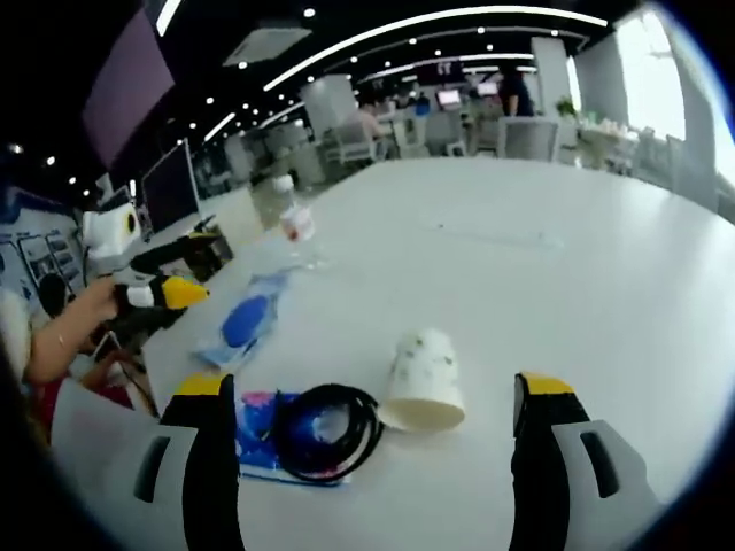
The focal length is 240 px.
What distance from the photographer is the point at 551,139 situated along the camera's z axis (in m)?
0.980

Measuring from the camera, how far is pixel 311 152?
3.792 m

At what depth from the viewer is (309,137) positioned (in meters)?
4.663

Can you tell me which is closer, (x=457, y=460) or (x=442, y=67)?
(x=457, y=460)

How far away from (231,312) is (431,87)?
3.147 metres

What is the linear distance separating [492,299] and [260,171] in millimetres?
5591

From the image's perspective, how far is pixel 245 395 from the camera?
226mm

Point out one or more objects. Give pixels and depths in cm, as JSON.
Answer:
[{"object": "tipped paper cup", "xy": [423, 380], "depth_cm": 16.2}]

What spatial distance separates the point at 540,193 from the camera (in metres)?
0.478

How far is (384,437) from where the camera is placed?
0.184m

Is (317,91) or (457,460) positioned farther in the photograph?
(317,91)

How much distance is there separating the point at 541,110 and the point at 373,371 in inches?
216.60

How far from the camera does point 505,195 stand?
0.503 meters

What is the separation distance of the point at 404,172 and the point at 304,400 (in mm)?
793

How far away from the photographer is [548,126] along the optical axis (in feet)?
3.052

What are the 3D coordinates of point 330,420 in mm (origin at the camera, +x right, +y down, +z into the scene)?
(-40, 144, 201)

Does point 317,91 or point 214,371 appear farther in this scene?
point 317,91

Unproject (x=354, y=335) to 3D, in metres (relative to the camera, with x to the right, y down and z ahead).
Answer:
(-0.022, 0.080, 0.294)
